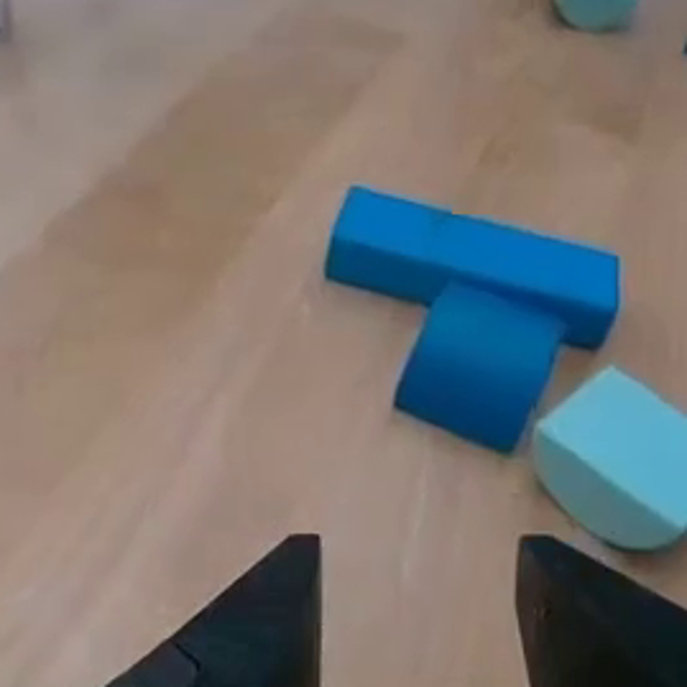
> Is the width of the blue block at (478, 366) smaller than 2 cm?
no
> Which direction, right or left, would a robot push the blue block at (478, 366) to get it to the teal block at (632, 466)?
right
